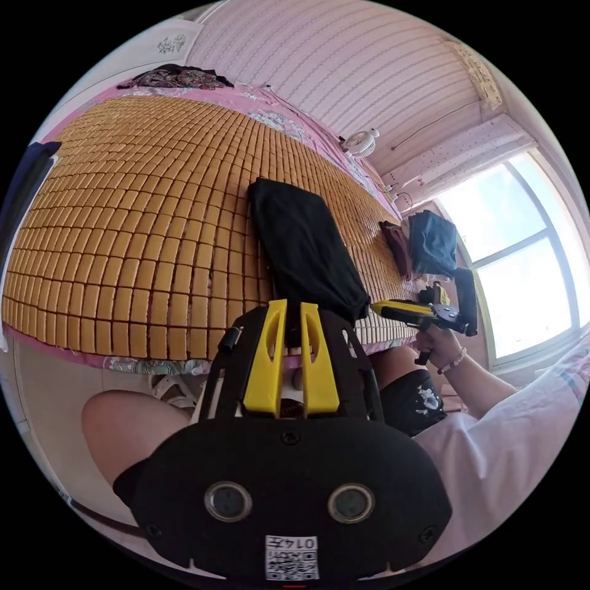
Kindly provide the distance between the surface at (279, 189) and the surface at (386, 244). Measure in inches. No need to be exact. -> about 22 in
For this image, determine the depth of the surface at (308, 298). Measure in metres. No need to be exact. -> about 0.26 m
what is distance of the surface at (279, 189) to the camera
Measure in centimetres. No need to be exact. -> about 32 cm
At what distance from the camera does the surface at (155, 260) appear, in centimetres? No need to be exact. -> about 17 cm
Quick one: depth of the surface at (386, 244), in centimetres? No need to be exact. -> about 69 cm
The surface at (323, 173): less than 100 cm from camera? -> yes
